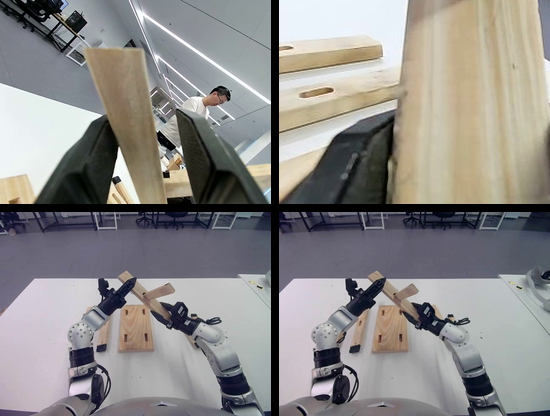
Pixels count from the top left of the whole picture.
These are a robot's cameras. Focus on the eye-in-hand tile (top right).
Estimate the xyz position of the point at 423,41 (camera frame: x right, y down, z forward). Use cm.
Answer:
(0.2, -1.8, 9.3)

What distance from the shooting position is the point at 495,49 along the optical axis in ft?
0.293

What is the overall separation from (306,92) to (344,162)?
258 millimetres

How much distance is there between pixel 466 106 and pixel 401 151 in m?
0.020

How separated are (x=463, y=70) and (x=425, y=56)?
0.039 ft

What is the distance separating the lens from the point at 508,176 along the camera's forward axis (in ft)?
0.245

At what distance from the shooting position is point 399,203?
75 millimetres

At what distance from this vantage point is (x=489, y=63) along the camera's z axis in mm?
88

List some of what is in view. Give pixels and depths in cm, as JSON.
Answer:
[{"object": "leg", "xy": [466, 65], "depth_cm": 8.8}]

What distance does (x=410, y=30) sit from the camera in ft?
0.315

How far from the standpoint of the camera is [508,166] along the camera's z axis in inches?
2.98

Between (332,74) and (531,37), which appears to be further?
(332,74)

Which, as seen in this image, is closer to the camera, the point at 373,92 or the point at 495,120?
the point at 495,120

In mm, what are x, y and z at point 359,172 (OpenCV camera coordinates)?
(-11, 14, 70)

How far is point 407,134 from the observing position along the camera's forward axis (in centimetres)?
8.2

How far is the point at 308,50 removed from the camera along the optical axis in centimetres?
36.8
